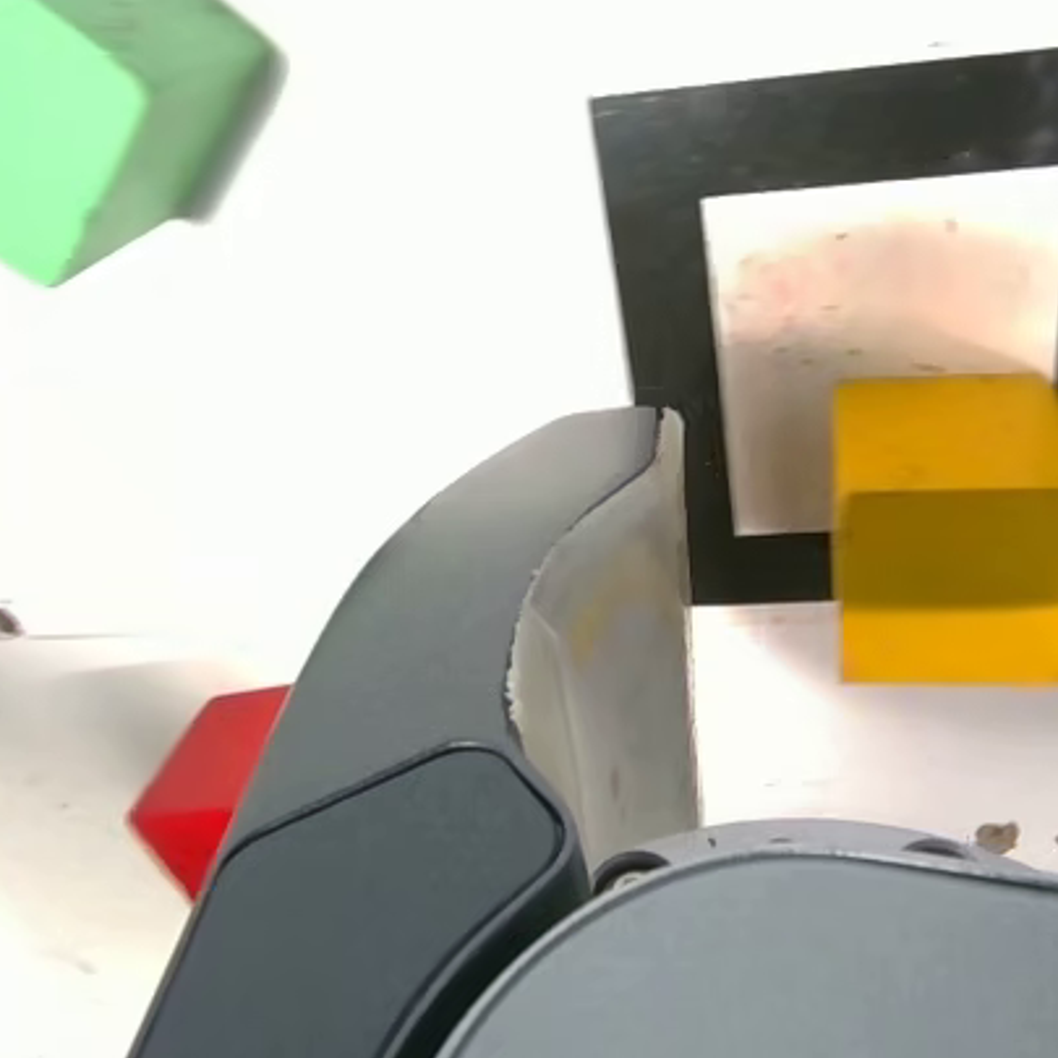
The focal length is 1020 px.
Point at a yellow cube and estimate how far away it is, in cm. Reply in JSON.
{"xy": [970, 495], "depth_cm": 15.1}
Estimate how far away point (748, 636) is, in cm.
22.7
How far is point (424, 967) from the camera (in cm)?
6.1
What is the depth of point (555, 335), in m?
0.192
